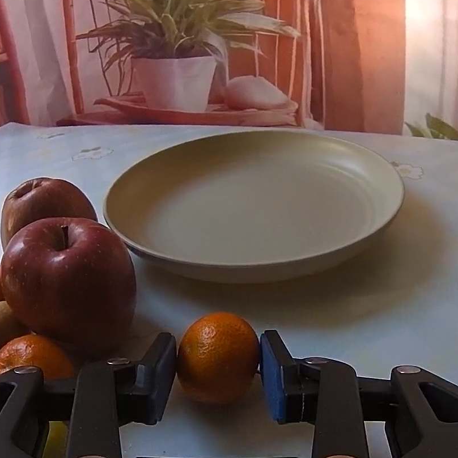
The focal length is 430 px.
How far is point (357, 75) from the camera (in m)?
0.50
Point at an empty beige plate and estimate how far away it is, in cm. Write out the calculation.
Position in the image: (373, 193)
Edge pixels: (106, 221), (404, 192)
Span in the image = sqrt((404 - 106)**2 + (221 - 192)**2) = 299 px
Real span ~ 18.3 cm
Depth = focal length * real span / span in the image = 430 * 18.3 / 299 = 26.3 cm
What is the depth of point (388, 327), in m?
0.19
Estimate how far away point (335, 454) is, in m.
0.06
